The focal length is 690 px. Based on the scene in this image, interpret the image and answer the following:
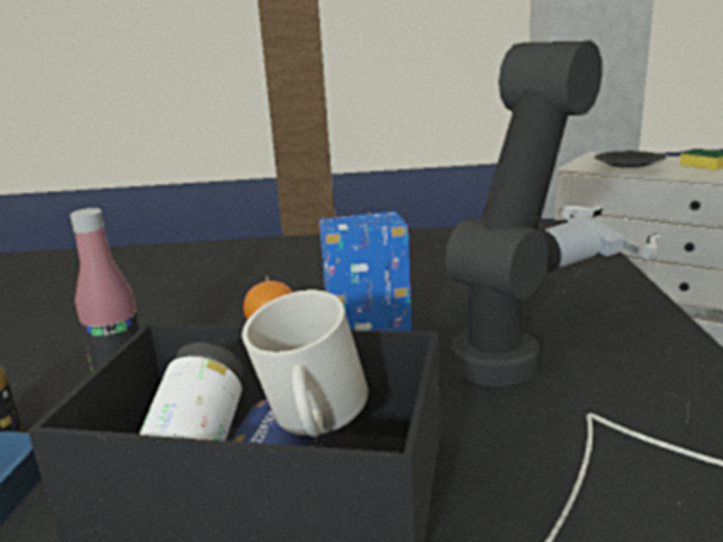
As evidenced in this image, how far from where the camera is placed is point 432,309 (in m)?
0.99

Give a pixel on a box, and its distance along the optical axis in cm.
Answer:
(369,270), 80.6 cm

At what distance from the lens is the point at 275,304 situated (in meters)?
0.59

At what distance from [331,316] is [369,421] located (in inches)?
6.13

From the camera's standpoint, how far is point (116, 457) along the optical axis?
516 millimetres

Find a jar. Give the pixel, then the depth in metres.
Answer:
(196, 394), 0.542 metres

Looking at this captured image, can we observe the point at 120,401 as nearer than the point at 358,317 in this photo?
Yes

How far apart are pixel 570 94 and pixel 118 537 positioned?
0.60 metres

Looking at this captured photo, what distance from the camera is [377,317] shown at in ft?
2.72

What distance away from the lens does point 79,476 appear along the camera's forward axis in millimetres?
531

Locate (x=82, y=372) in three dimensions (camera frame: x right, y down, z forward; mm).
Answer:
(-359, 131, 870)

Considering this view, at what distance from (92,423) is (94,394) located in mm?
26

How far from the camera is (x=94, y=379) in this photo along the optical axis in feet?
1.98

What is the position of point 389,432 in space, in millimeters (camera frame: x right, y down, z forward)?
(28, 164, 691)

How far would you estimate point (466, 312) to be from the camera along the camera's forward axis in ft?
3.20

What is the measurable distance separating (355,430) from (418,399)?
181mm

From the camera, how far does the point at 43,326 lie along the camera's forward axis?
3.337 feet
